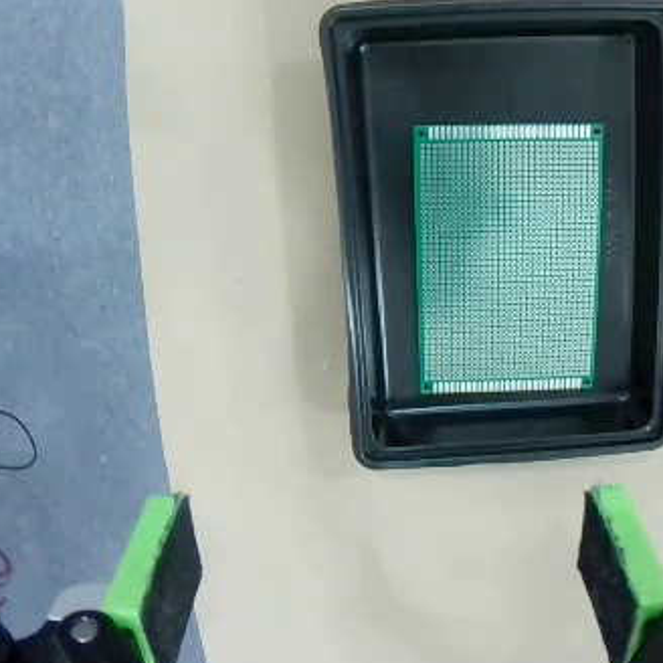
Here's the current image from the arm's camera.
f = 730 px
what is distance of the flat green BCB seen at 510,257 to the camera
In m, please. Approximately 0.309m.
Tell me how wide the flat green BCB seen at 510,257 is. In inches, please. Around 3.2in across.
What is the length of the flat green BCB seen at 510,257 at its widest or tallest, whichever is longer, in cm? close to 11.9cm
